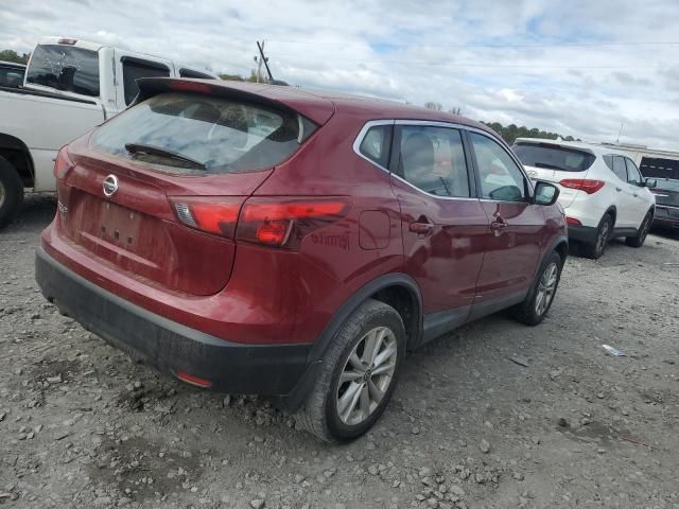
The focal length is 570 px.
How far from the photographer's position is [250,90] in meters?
2.70

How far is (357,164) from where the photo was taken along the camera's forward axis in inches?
107

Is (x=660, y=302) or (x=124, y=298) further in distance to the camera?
(x=660, y=302)

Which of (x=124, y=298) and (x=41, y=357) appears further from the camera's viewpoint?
(x=41, y=357)

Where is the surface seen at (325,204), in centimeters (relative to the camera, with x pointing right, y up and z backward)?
(-6, 22, -247)

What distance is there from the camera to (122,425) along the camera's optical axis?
2.88 metres

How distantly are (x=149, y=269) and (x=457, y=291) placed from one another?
6.40 feet

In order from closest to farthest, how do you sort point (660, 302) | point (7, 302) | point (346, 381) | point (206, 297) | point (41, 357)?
1. point (206, 297)
2. point (346, 381)
3. point (41, 357)
4. point (7, 302)
5. point (660, 302)

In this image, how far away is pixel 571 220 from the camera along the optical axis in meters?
8.59

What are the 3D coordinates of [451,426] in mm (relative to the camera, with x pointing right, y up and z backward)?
(651, -1002, -3322)

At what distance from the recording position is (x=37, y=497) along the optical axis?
91.7 inches

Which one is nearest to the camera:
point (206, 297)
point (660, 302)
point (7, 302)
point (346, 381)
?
point (206, 297)

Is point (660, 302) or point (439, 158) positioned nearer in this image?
point (439, 158)

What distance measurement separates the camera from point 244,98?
271 cm

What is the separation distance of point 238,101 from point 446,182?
54.2 inches

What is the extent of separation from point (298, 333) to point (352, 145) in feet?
3.08

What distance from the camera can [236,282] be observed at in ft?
7.69

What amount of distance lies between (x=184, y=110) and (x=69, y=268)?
3.14 ft

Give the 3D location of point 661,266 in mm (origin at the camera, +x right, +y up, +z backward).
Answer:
(5383, -204, -9555)

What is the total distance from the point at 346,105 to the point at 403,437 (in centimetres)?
180

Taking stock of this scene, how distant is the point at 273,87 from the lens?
289 cm

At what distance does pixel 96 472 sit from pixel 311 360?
3.50 feet

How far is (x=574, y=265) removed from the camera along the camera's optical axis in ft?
27.5
